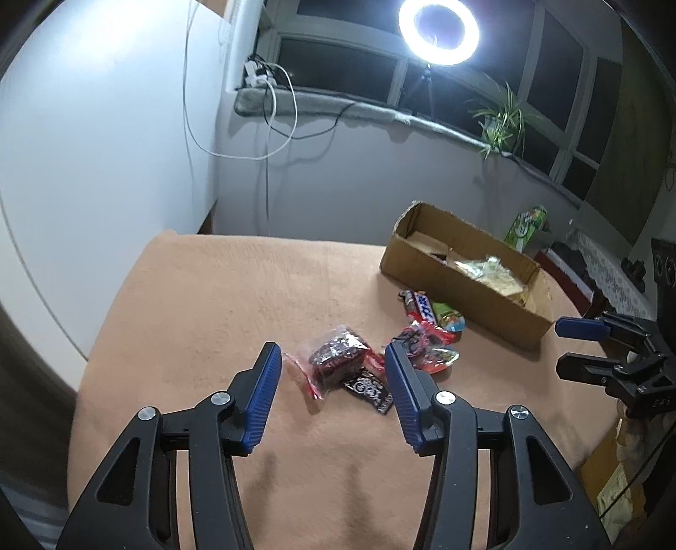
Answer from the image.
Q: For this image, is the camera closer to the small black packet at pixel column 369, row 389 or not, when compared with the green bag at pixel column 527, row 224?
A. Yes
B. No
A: A.
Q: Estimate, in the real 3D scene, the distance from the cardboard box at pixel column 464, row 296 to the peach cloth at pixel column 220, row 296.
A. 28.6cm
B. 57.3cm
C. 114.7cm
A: A.
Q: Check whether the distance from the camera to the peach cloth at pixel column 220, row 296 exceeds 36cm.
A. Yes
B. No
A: B.
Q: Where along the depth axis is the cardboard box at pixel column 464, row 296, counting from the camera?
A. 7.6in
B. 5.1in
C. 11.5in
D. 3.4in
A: C.
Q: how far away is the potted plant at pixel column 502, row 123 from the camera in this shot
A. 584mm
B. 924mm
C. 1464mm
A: A.
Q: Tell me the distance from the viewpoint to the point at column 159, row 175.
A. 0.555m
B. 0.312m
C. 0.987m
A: B.
